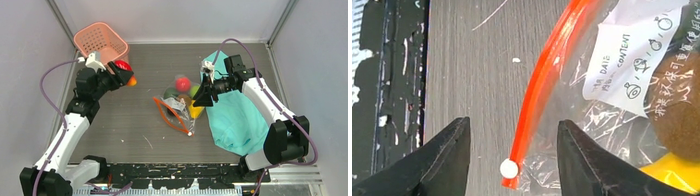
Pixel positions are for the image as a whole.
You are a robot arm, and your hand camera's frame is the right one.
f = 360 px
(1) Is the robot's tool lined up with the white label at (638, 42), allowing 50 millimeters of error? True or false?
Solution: False
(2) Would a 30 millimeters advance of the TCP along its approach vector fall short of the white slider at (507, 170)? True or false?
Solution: True
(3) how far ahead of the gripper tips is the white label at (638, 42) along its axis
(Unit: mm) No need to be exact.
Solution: 93 millimeters
